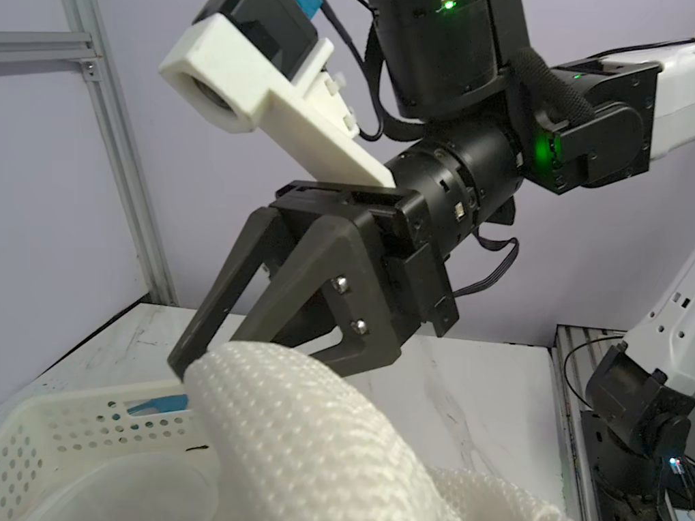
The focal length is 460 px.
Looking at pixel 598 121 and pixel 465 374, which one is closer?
pixel 598 121

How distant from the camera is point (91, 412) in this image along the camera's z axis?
1.791 feet

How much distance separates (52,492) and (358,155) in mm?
516

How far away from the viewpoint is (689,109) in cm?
25.9

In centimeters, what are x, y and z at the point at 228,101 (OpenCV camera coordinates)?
(-4.1, -5.3, 18.4)

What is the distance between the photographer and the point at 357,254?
7.61 inches

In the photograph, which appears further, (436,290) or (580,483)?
(580,483)

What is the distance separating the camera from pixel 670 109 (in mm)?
255

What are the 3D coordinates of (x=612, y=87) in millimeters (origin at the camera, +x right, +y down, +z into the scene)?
(146, -90, 239)

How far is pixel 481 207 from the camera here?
0.241 m

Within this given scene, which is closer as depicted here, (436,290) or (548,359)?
(436,290)

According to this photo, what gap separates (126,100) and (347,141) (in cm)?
70.5

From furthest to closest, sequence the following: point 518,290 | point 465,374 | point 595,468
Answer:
1. point 518,290
2. point 465,374
3. point 595,468

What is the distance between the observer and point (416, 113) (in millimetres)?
245

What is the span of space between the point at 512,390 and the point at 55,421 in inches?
21.12

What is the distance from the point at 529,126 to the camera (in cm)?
24.8

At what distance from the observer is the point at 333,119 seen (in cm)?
20.9

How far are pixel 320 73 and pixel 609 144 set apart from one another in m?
0.156

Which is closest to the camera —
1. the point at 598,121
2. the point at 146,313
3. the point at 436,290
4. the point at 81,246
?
the point at 436,290

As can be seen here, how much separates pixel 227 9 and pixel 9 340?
666 mm

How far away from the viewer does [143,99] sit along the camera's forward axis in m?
0.793

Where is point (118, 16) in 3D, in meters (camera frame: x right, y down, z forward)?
(-0.311, -0.318, 0.751)

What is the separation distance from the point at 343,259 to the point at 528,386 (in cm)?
51.7
